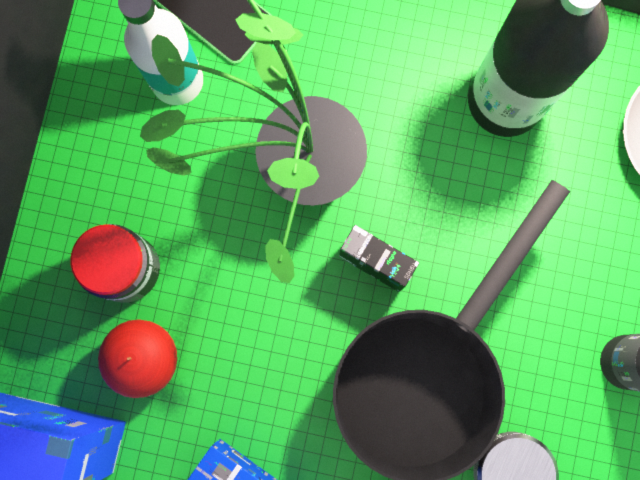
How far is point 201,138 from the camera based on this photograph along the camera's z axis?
1025 mm

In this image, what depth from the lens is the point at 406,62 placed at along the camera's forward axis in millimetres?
1035

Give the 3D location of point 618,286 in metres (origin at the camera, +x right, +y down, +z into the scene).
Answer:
(0.329, 0.051, 1.002)

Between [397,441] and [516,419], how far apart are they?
13.2cm

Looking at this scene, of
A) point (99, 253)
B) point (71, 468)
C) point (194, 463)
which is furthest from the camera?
point (194, 463)

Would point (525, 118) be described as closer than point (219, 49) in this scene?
Yes

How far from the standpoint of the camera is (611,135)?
1023mm

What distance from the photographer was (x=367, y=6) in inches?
41.09

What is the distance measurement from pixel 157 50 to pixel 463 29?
0.46m

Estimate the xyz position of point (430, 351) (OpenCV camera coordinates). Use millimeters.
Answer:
(120, 122, 990)

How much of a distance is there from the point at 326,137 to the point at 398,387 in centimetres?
28.3

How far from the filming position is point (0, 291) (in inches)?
39.58

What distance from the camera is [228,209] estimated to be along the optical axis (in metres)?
1.01

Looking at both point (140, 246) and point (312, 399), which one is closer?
point (140, 246)

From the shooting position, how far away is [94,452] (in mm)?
870

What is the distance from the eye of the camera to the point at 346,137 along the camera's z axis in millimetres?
921

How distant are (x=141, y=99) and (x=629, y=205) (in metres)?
0.56

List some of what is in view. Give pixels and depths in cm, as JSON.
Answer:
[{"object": "box", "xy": [378, 259], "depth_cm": 92.4}, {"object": "bottle", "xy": [140, 49], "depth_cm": 87.2}]
